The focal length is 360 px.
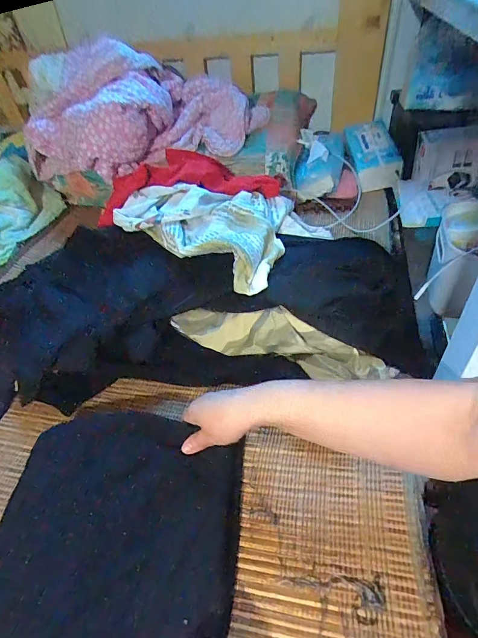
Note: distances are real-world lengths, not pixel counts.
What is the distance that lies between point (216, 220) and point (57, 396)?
363 millimetres

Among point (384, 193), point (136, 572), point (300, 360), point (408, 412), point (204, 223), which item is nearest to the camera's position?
point (408, 412)

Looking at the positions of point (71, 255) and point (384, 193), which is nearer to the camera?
point (71, 255)

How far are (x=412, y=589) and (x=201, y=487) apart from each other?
0.22 m

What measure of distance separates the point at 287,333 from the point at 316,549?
0.767 feet

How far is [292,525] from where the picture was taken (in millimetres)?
370

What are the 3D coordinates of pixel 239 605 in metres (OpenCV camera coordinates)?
(0.000, 0.263, 0.333)

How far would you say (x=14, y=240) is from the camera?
0.78 meters

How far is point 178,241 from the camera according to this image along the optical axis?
0.56 metres

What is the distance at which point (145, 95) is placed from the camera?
30.21 inches

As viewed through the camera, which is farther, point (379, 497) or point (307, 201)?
point (307, 201)

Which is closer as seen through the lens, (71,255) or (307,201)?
(71,255)

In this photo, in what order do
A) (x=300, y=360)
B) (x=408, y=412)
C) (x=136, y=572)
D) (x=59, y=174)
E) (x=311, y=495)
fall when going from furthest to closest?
(x=59, y=174) > (x=300, y=360) > (x=311, y=495) > (x=136, y=572) > (x=408, y=412)

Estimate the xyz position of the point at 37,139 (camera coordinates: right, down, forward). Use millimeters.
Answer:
(-469, -418, 843)

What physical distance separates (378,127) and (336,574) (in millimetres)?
861

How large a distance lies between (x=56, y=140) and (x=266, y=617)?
3.030 feet

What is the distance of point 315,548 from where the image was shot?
1.151ft

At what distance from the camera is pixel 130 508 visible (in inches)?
15.22

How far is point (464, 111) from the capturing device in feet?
2.57

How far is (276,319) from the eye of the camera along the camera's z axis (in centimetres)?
46.3

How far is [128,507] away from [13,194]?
0.77 meters

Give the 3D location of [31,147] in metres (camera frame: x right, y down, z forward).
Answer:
(-0.494, -0.409, 0.863)

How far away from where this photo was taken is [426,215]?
633mm
